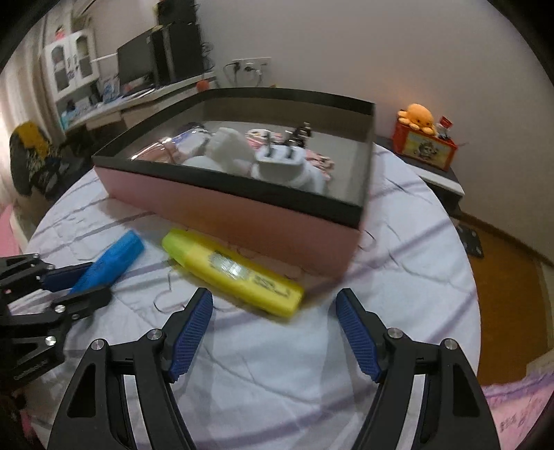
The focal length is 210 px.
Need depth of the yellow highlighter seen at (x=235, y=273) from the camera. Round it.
Somewhere near 12 cm.

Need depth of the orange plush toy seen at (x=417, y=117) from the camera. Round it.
Somewhere near 70 cm.

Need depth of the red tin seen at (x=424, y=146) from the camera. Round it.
Somewhere near 77 cm.

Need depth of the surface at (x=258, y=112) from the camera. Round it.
Somewhere near 29 cm.

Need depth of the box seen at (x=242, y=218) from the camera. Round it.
Somewhere near 12 cm.

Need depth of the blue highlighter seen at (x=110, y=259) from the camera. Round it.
Somewhere near 13 cm.

